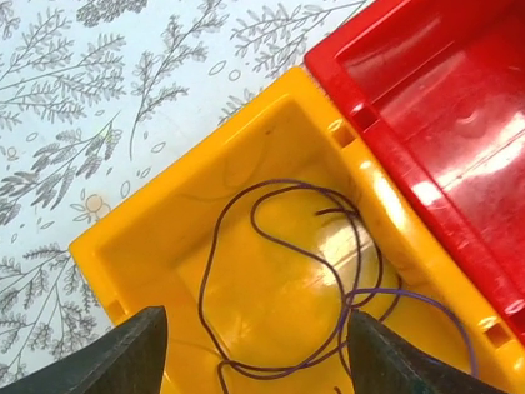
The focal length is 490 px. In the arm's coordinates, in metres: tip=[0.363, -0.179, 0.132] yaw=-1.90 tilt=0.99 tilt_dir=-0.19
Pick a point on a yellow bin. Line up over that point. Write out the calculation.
Yellow bin: pixel (273, 304)
Going straight down, the gripper lands at: (301, 318)
Gap right in the picture ≈ -0.015 m
Gap up in the picture ≈ 0.007 m
Picture right, in the arm's axes = (cos(yaw), sin(yaw)) = (cos(-1.90), sin(-1.90)) = (-0.323, -0.946)
Picture up, in the arm's axes = (-sin(yaw), cos(yaw)) = (0.946, -0.323)
Move = gap right * picture right + gap up * picture up = -0.015 * (-0.323, -0.946) + 0.007 * (0.946, -0.323) = (0.011, 0.012) m
New position = tip + move = (0.363, -0.179) + (0.011, 0.012) = (0.374, -0.167) m
Distance to move = sqrt(0.011^2 + 0.012^2) = 0.016 m
Already lined up (within 0.02 m)? 0.016 < 0.02, so yes
